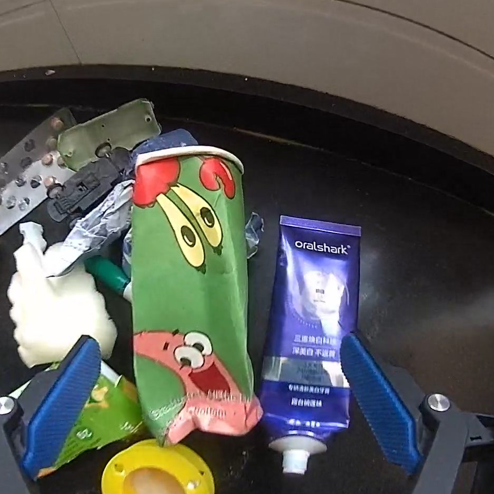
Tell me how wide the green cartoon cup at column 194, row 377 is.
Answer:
0.049 metres
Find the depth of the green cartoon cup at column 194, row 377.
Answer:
0.136 metres
